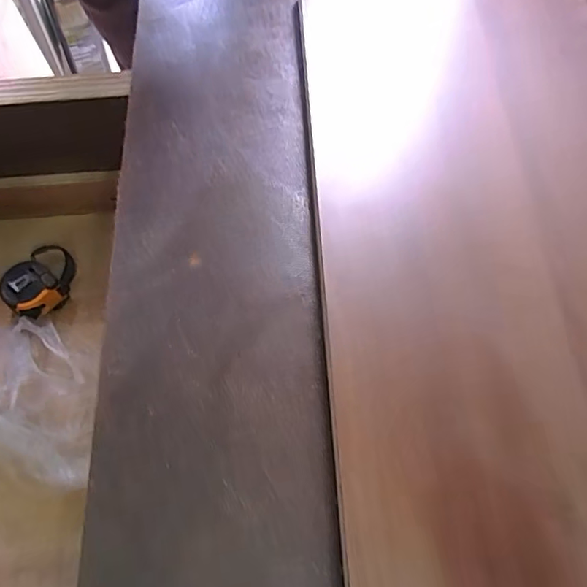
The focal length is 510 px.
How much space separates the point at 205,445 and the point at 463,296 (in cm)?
20.3

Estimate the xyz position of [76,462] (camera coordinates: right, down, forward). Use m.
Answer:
(-0.195, 0.151, 0.427)

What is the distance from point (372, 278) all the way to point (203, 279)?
125 millimetres

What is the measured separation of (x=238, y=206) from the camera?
42.8 centimetres

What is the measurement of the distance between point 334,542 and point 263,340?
143mm

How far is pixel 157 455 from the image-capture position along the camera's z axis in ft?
1.075

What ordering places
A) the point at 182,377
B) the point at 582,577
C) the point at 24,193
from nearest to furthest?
the point at 582,577 < the point at 182,377 < the point at 24,193

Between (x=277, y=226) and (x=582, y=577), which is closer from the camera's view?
(x=582, y=577)

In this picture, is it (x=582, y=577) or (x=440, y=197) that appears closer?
(x=582, y=577)

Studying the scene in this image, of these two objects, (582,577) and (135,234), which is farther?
(135,234)

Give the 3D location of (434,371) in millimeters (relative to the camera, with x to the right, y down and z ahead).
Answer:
(90, 52, 347)

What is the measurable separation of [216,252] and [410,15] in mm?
1173

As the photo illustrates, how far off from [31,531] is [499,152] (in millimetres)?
521

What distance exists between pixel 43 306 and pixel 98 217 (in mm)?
128

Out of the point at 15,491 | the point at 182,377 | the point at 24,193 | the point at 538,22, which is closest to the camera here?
the point at 182,377

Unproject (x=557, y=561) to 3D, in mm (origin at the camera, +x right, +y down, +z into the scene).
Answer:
(145, 150, 293)

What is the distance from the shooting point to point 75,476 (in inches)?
16.46

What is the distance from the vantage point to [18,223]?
579mm

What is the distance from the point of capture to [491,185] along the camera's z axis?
412 millimetres

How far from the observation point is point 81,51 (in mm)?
1019

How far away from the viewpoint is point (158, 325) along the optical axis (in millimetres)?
371

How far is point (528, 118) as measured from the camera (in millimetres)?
455

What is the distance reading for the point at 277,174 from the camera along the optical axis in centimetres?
44.6
